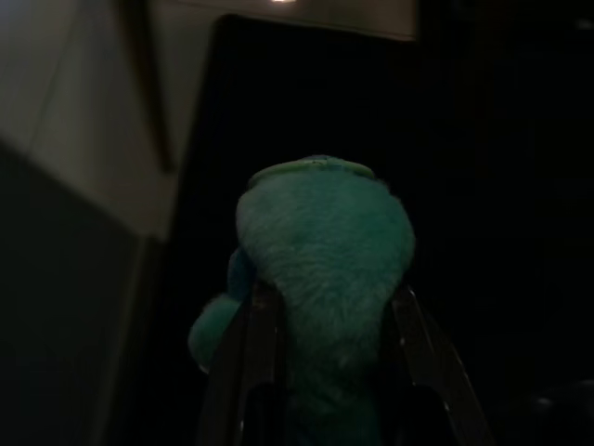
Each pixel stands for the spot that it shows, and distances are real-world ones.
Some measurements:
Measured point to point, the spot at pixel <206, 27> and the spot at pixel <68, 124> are 0.38 m apart.
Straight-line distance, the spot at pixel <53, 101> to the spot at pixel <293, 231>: 0.95 m.
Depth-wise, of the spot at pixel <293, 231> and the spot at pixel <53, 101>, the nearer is the spot at pixel <293, 231>.
